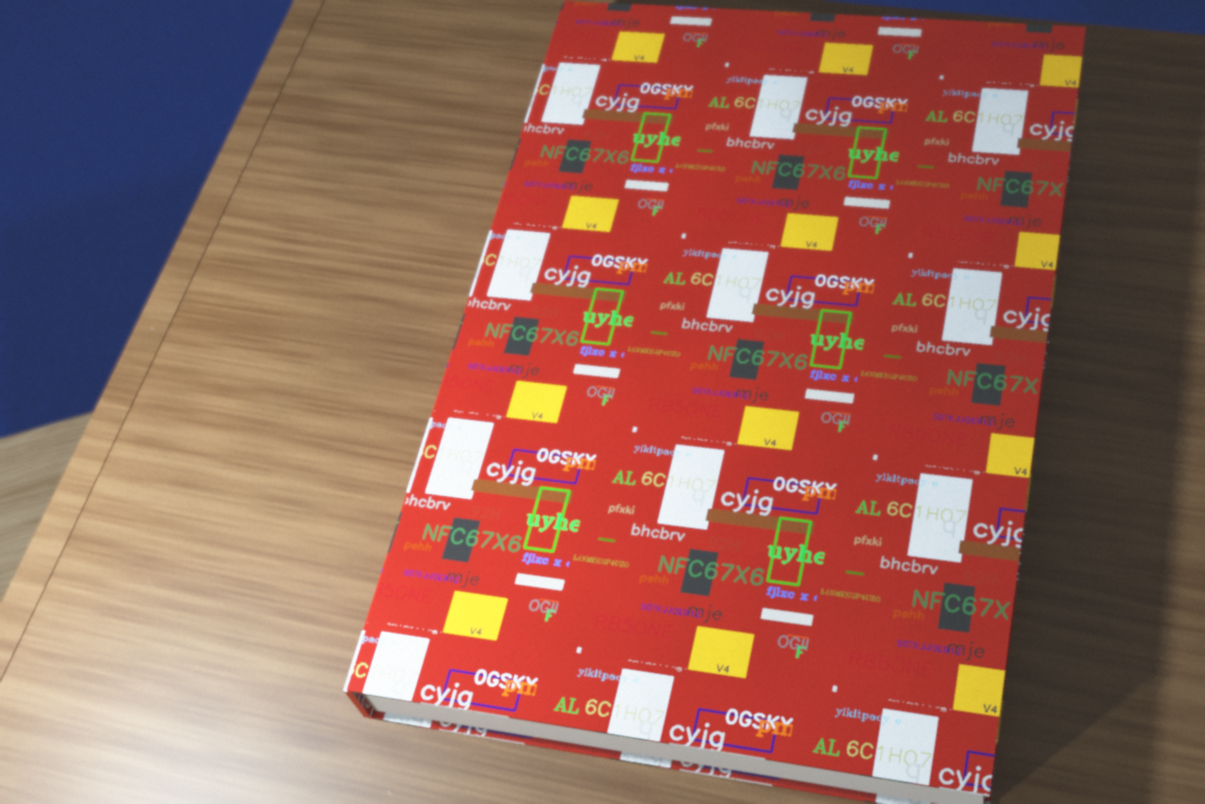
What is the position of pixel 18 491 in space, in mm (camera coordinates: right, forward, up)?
(-331, 994, -51)

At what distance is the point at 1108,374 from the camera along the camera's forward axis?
1.461 ft

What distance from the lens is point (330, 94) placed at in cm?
54.3

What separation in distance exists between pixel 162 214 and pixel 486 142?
1859 mm

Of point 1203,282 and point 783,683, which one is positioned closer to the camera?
point 783,683

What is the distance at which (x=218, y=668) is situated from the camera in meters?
0.445

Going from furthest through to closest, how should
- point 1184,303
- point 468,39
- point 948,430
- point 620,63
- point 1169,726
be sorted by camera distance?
point 468,39 > point 620,63 > point 1184,303 > point 948,430 > point 1169,726

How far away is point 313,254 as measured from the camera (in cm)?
51.1

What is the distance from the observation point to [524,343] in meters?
0.459

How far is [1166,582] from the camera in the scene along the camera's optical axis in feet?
1.358

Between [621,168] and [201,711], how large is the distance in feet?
0.599

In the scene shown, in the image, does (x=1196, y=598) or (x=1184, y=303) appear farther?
(x=1184, y=303)

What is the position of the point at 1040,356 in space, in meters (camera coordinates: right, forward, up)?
(0.108, 0.430, 0.011)

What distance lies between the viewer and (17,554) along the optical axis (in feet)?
3.188

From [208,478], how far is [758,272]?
0.520ft

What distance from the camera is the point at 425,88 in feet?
1.763

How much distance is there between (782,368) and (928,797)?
0.112m

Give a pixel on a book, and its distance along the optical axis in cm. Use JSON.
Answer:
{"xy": [744, 405], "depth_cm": 43.7}
